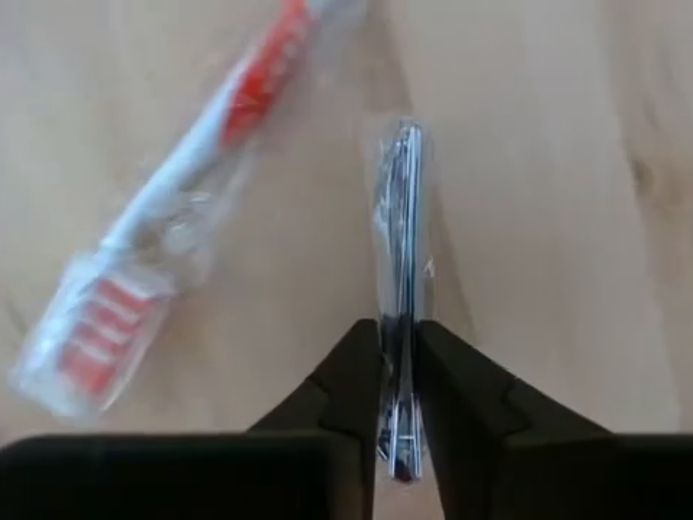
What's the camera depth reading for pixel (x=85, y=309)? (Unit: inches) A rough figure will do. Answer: 4 inches.
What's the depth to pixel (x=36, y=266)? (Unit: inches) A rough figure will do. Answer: 5 inches.
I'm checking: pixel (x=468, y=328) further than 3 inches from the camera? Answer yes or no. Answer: Yes.
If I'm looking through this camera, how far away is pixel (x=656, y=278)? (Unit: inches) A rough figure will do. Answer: 4 inches.
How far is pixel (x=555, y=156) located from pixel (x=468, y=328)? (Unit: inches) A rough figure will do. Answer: 2 inches.
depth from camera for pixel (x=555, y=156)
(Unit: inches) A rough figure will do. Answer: 4 inches.
